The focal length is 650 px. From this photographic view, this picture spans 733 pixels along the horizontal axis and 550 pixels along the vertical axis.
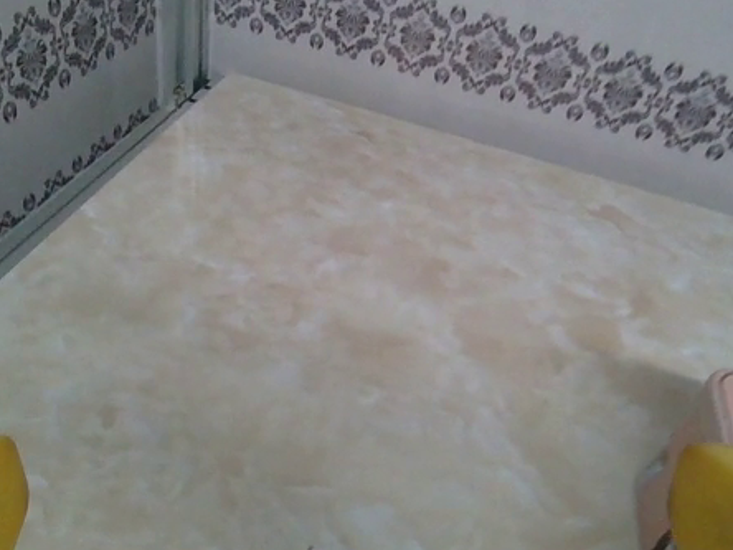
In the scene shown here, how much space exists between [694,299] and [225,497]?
1.149 ft

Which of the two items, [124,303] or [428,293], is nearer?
[124,303]

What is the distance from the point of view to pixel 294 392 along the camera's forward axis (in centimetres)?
35.4

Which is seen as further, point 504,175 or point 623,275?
point 504,175

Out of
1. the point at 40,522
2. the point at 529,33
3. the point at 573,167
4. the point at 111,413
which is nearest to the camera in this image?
the point at 40,522

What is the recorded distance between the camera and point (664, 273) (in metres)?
0.485

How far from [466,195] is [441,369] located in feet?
0.599

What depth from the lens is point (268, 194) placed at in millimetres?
477

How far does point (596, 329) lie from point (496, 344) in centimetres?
7.5

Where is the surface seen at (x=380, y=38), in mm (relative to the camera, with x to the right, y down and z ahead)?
(12, -210, 567)

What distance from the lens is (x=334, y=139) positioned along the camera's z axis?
0.547 meters

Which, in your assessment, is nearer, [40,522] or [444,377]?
[40,522]

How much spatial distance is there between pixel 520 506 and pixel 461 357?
0.094 m

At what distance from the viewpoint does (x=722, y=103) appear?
20.60 inches

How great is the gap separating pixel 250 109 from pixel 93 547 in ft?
1.271

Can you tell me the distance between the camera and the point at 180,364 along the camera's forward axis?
35.4 cm

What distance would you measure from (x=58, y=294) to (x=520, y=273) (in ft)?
0.986

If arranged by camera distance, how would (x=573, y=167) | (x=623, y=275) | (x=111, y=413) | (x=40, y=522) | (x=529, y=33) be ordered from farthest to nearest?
(x=573, y=167)
(x=529, y=33)
(x=623, y=275)
(x=111, y=413)
(x=40, y=522)

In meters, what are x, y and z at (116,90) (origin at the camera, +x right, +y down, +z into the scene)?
(-0.217, -0.161, 0.547)

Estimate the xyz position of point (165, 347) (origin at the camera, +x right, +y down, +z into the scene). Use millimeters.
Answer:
(-112, 40, 361)

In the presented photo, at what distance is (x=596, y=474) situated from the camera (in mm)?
348

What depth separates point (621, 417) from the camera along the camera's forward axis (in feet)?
1.243

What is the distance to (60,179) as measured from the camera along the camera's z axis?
50.9 centimetres
